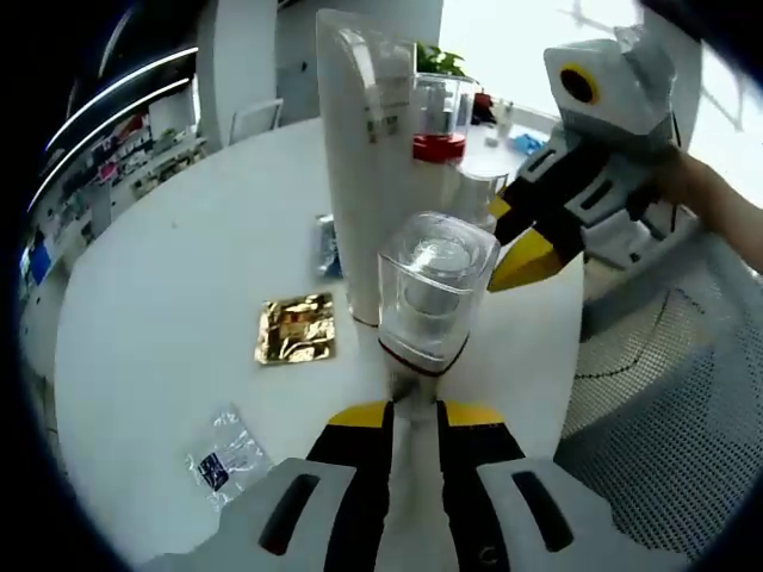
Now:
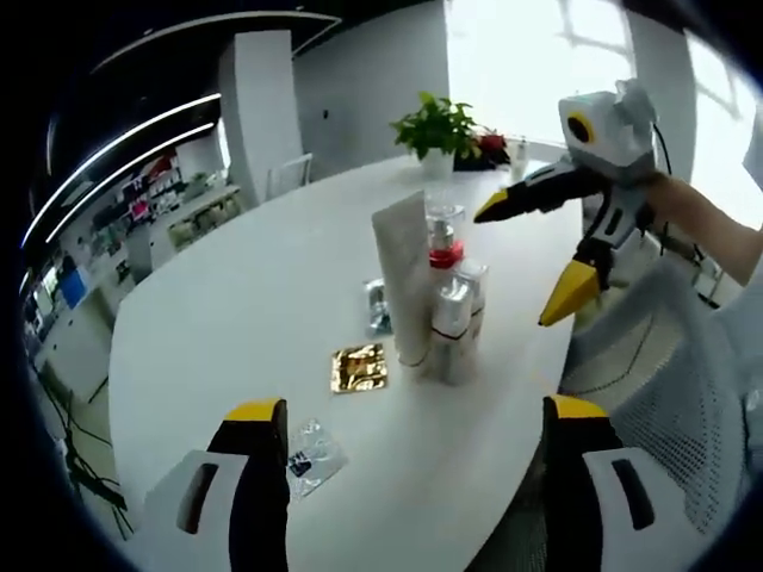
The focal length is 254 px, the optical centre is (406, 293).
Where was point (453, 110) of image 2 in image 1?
[442, 57]
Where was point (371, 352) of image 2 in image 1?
[314, 304]
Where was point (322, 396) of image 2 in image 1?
[245, 370]
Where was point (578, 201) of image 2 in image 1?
hidden
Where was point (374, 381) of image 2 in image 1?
[316, 349]
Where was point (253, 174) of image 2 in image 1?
[221, 125]
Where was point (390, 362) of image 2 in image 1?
[340, 320]
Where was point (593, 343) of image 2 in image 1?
[611, 312]
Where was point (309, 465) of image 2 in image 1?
[225, 476]
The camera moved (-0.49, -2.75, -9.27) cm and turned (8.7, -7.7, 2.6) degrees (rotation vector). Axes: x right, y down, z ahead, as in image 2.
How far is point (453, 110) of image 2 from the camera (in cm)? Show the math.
Same point in image 1: (442, 57)
Lens distortion: too large to triangulate
Depth by eye ≈ 83.6 cm
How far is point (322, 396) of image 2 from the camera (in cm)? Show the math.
Same point in image 1: (245, 370)
Lens distortion: too large to triangulate
Depth by eye ≈ 25.2 cm
